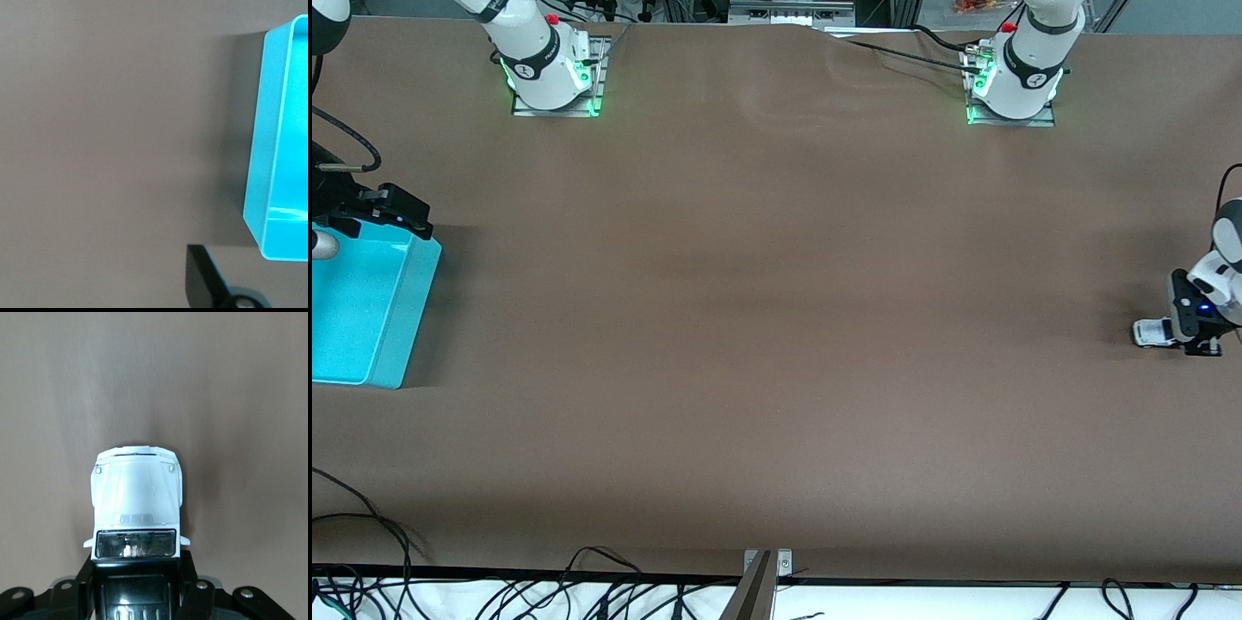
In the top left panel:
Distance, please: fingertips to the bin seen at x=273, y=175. 13.8 inches.
